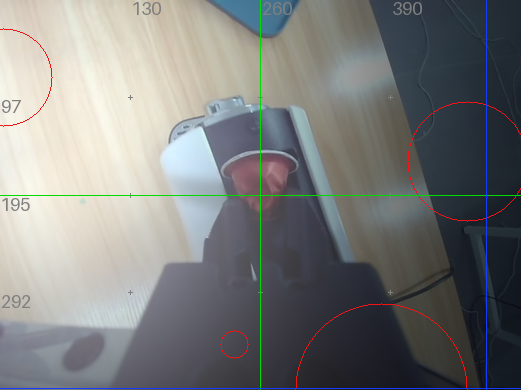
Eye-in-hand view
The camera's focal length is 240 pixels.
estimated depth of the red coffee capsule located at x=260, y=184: 4.5 inches
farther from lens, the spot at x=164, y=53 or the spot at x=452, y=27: The spot at x=452, y=27
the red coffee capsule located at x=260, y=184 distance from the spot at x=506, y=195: 93.4 inches
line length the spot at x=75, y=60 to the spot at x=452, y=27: 90.2 inches
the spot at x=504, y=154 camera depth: 68.1 inches
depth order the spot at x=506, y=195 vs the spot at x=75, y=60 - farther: The spot at x=506, y=195
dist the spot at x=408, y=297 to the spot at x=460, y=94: 72.3 inches
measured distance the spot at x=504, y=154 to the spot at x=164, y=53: 92.6 inches
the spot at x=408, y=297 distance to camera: 16.5 inches
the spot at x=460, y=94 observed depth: 63.3 inches
